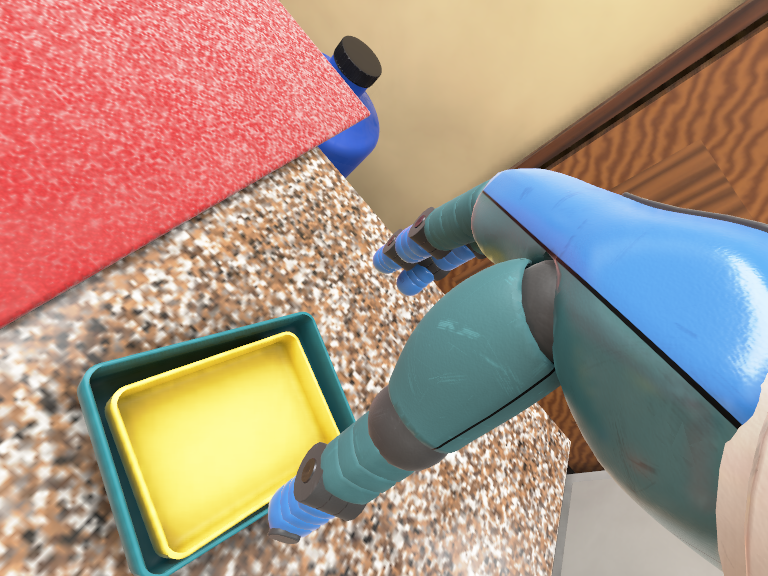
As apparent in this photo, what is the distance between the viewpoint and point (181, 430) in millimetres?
276

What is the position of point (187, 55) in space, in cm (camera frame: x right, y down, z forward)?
(-18.6, -22.0, 40.5)

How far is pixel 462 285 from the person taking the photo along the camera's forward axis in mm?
93

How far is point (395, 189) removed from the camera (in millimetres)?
1614

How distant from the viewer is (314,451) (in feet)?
0.414

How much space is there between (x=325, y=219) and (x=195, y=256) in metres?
0.146

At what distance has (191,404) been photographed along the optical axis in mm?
286

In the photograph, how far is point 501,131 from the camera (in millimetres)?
1332

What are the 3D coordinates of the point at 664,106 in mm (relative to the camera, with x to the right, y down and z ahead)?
(686, -444, 1047)

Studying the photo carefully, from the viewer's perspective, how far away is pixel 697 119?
103.4 centimetres

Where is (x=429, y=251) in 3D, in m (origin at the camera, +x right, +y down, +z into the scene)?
(0.019, -0.015, 0.176)

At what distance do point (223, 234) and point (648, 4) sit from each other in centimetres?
119.6

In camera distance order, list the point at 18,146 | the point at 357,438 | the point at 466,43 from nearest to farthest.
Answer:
the point at 357,438 < the point at 18,146 < the point at 466,43

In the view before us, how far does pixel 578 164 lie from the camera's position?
1205 mm

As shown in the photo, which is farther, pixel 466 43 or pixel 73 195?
pixel 466 43

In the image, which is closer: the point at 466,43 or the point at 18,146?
the point at 18,146

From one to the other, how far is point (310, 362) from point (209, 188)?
0.169 metres

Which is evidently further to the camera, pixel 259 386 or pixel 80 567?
pixel 259 386

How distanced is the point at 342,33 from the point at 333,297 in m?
1.275

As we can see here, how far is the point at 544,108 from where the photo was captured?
124.5 centimetres

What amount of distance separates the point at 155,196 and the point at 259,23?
289mm

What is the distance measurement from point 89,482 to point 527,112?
1343 mm

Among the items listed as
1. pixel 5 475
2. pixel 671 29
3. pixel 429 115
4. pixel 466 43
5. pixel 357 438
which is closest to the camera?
pixel 357 438
